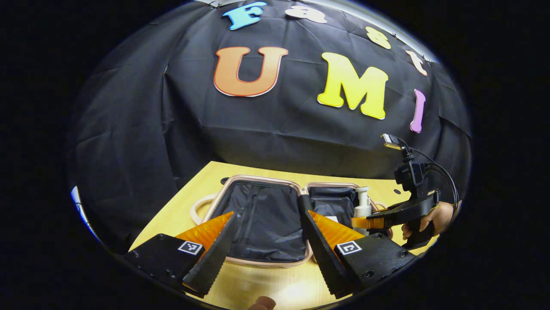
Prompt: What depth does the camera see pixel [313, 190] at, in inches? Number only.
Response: 16.2

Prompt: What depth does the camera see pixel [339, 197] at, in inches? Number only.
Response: 16.6

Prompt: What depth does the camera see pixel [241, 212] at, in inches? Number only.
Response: 10.7

